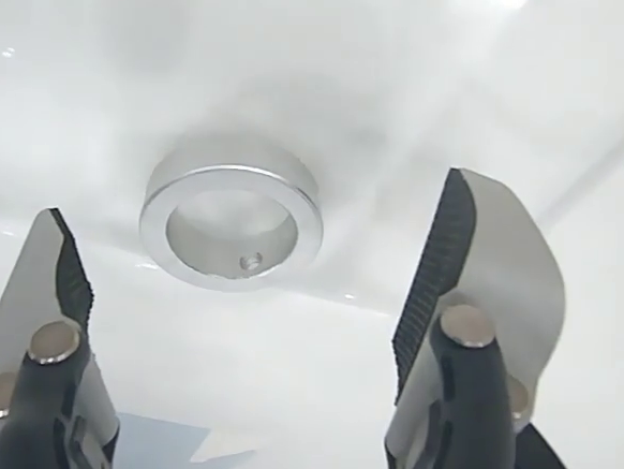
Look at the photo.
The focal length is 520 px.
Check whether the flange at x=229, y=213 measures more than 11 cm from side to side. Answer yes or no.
no
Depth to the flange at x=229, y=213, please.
about 167 mm
